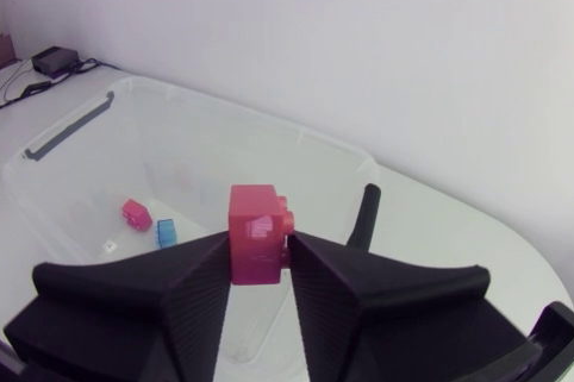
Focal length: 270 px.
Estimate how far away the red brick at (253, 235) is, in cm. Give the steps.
True size: about 2.1 cm
Edge pixels: (229, 235), (286, 235)
Size in pixels = 286 - 229 = 57 px
Distance from the camera = focal length * true size / size in pixels = 270 * 2.1 / 57 = 9.9 cm
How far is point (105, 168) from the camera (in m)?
0.275
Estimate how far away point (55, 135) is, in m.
0.204
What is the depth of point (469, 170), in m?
0.401
